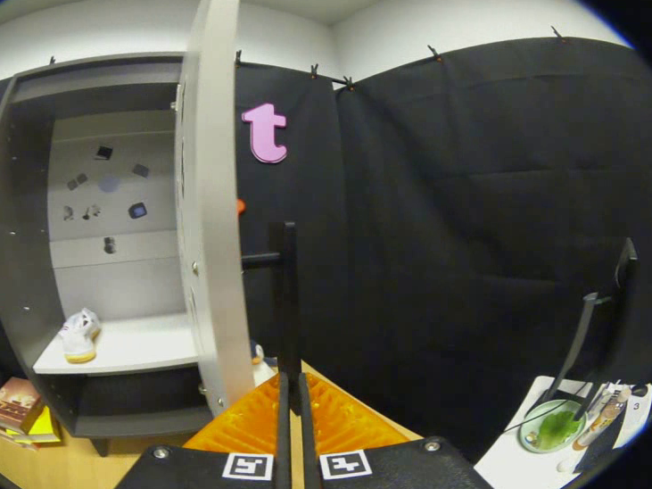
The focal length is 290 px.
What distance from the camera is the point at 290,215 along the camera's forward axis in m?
1.095

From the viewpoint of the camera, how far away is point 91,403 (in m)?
0.402

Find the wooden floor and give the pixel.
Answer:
(70,476)

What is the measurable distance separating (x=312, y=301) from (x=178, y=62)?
104.8 centimetres

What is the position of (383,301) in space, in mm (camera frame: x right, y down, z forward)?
(243, 265, 1172)

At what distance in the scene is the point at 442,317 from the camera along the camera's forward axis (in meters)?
0.959

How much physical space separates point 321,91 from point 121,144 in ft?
3.014

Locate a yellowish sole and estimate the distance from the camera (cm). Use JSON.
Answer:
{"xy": [80, 358], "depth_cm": 32.6}

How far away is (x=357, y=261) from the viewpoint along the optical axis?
1265mm

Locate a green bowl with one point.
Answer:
(551, 427)

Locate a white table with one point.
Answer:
(515, 467)

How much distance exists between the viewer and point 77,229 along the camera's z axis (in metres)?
0.511

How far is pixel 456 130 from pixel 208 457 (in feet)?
3.471

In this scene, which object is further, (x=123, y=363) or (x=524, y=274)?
(x=524, y=274)

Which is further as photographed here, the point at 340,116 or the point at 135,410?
the point at 340,116

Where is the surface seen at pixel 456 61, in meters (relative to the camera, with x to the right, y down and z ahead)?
(0.496, -0.756, 0.774)

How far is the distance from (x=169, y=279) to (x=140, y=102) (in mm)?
501

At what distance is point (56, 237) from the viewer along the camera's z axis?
47.8cm

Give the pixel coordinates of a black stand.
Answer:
[579,343]

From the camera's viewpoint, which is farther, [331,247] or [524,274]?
[331,247]

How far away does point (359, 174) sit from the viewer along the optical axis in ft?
3.953

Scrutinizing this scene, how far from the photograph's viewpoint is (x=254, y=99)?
974 mm

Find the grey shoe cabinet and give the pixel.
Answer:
(20, 217)
